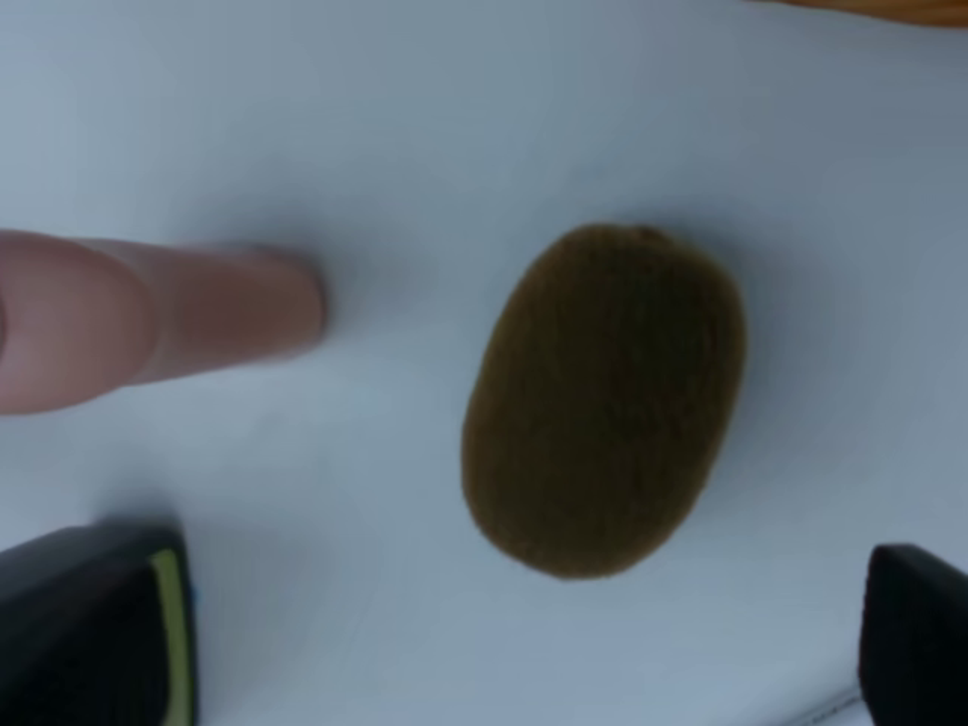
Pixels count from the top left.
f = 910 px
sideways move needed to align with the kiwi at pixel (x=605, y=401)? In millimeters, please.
right: 20 millimeters
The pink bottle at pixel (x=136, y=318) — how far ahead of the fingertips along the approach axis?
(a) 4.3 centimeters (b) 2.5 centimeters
a
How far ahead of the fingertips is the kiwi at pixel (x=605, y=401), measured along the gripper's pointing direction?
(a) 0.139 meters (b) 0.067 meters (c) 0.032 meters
b
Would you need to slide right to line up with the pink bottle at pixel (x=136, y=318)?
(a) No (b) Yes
a
